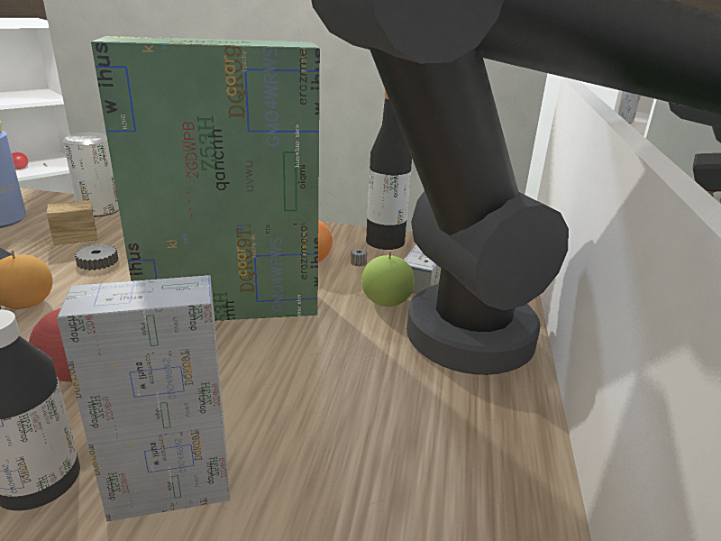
Going by depth from the camera, is the box seen at (217, 165) the nearer one relative to the bottle seen at (388, 185)? Answer yes or no.
=> yes
Which one's further back, the point at (13, 194) or the point at (364, 142)? Reply in plain English.
=> The point at (364, 142) is deeper.
Does the gear seen at (359, 257) fall at a range of less than 100 centimetres from the camera? Answer yes or no.
=> yes
What's the z-distance of the point at (634, 160) from the camera? Reply in plain English.
=> Maybe 40.9 centimetres.
I'd like to know how much farther the point at (69, 163) is than the point at (156, 310) from where the camera is. Reply in plain English.
=> 52.1 centimetres farther.
The box seen at (217, 165) to the point at (13, 194), how far? Reply in plain English.
=> Best guess: 47.2 centimetres.
Tell me the distance from the viewpoint to the point at (31, 243). Reply in plain English.
=> Depth: 79.4 centimetres.
